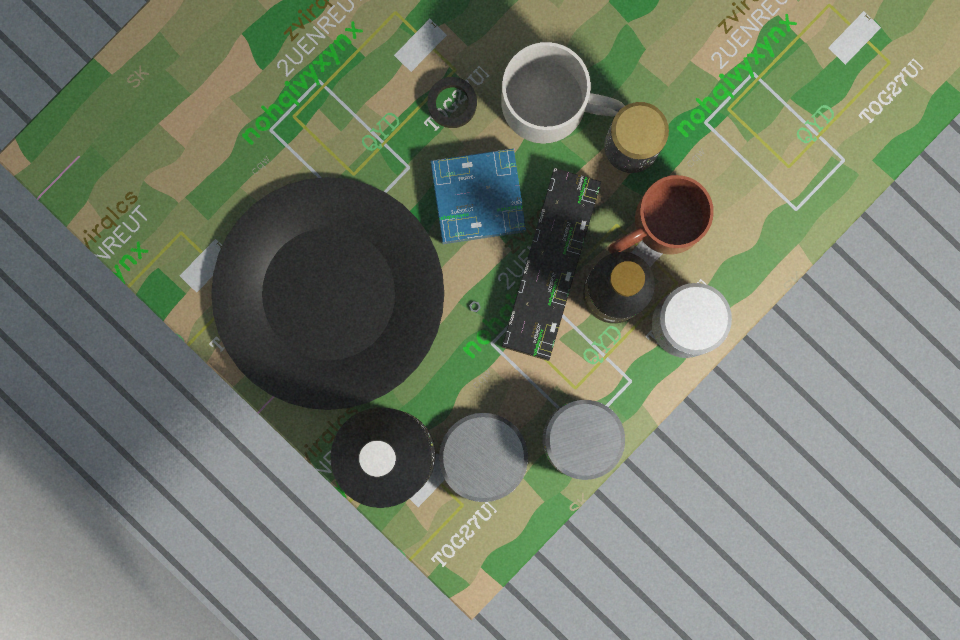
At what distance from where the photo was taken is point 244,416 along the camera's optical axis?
3.346 meters

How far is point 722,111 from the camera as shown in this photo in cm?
244.3

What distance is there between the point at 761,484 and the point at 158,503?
0.802m

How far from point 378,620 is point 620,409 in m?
0.994

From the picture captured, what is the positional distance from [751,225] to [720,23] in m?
0.199

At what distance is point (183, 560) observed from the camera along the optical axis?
333.8 cm

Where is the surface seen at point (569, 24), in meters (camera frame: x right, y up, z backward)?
(0.087, 0.288, -2.446)

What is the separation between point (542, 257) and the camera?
239.8 cm

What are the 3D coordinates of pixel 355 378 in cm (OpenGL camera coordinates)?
(-12.0, -5.6, -242.1)

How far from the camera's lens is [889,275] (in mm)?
3354

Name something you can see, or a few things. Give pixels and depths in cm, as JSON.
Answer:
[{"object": "can", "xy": [584, 439], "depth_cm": 231.9}, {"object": "mug", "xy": [670, 216], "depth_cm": 243.4}]

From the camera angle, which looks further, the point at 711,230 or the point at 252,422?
the point at 252,422

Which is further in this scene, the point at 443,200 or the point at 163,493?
the point at 163,493

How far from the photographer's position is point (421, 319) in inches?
95.35

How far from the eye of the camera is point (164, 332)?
3.351m

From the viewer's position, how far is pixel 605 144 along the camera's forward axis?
241.6cm

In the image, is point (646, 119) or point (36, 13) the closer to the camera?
point (646, 119)

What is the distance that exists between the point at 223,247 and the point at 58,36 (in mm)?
1044
